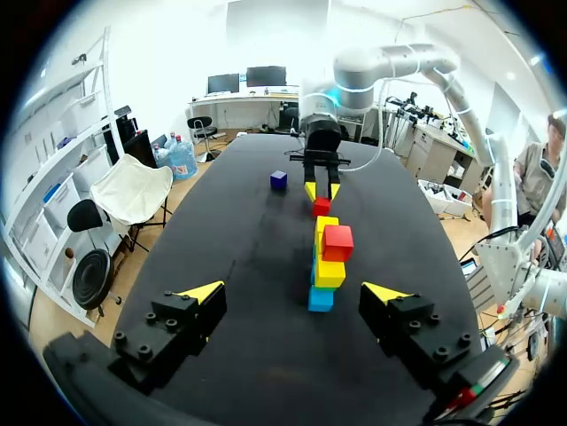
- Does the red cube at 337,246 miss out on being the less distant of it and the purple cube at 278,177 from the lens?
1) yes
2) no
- 2
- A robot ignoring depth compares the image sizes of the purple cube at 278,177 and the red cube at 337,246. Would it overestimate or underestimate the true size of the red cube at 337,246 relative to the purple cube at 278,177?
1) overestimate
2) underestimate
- 1
